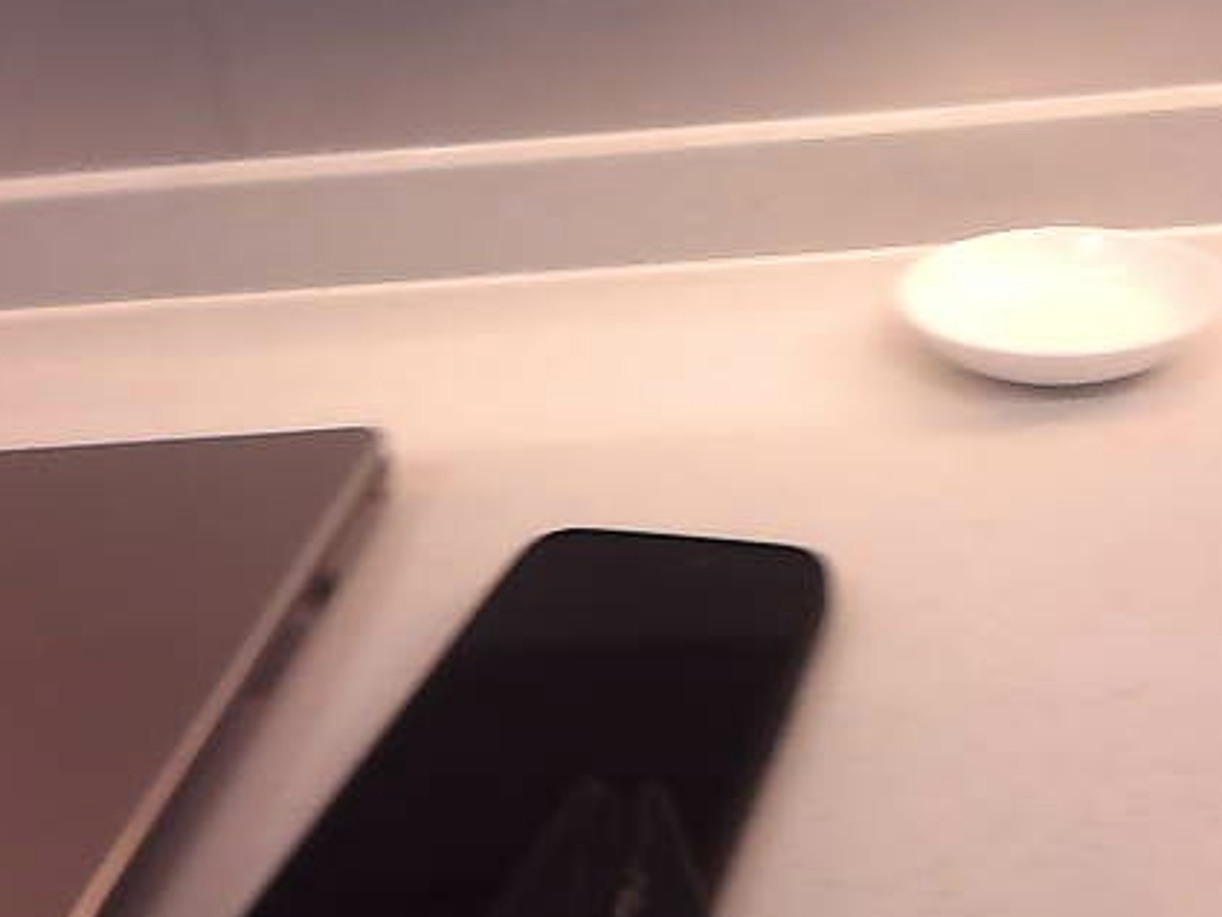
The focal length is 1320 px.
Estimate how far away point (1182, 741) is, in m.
0.26
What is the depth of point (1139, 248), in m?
0.45
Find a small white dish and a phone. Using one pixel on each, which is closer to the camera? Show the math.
Small white dish: at (1058, 300), depth ≈ 44.4 cm
Phone: at (526, 767), depth ≈ 25.9 cm
Comparison: 25.9 < 44.4
Closer: phone
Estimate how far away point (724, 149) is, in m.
0.51
